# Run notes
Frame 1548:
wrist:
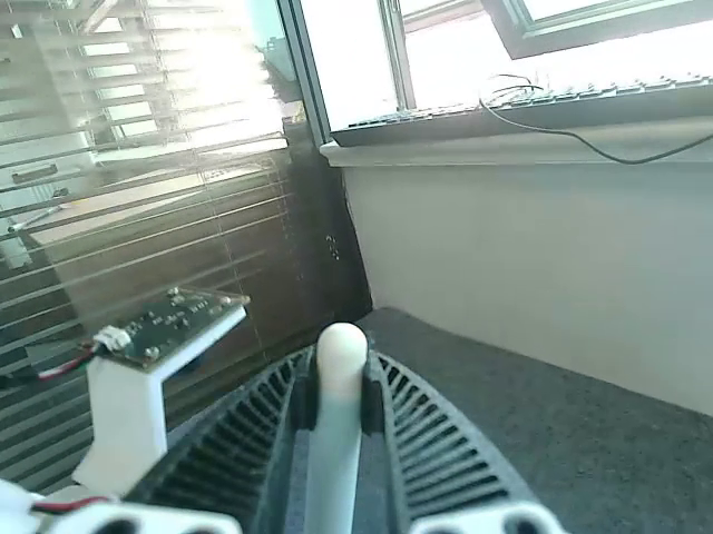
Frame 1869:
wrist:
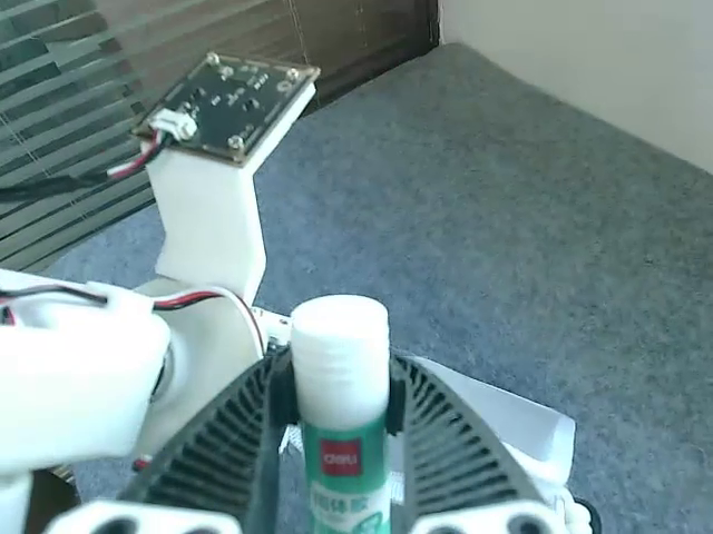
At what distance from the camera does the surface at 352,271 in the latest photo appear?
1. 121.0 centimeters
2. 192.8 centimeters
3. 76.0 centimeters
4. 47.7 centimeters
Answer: 4
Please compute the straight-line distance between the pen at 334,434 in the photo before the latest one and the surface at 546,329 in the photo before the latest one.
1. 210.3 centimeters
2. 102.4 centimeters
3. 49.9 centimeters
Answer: 3
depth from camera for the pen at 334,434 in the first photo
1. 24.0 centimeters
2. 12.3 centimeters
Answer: 2
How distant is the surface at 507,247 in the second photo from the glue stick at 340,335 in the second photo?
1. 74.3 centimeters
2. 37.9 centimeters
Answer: 2
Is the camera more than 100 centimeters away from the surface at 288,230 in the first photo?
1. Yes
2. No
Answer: 2
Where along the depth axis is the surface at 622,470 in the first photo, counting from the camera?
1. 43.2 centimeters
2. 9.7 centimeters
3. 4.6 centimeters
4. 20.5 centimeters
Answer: 1
